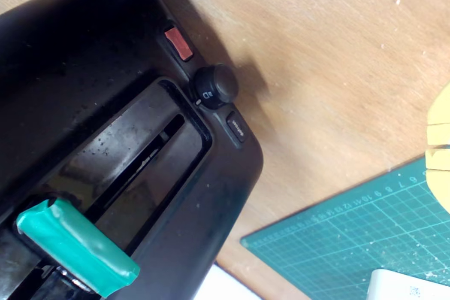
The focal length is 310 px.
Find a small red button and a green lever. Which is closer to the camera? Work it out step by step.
Small red button: pixel (172, 34), depth ≈ 25.9 cm
Green lever: pixel (52, 223), depth ≈ 15.2 cm
Comparison: 15.2 < 25.9
Answer: green lever
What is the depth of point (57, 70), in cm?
18.8
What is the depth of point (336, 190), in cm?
37.7
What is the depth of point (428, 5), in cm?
22.2
